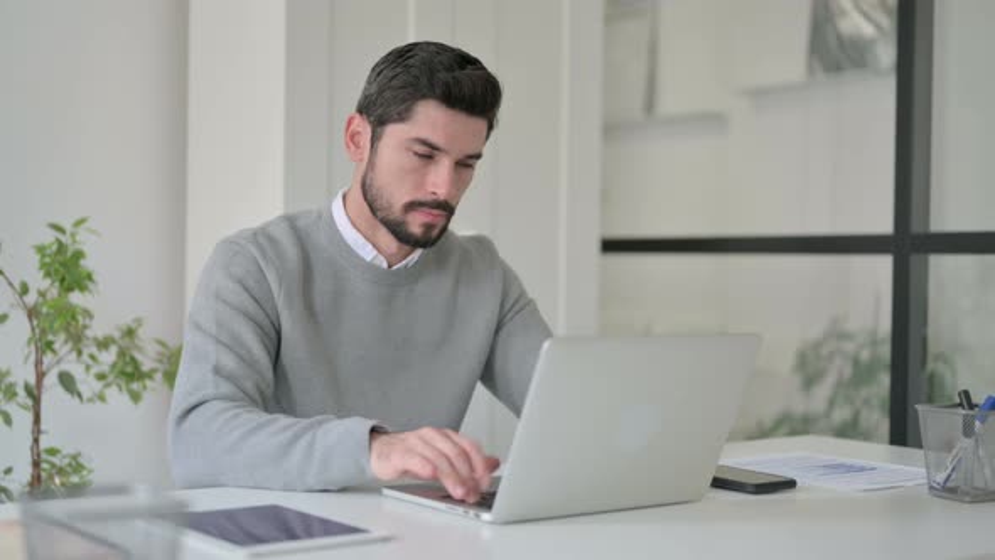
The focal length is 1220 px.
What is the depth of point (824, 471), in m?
1.982
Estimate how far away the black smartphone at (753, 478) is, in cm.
177.8
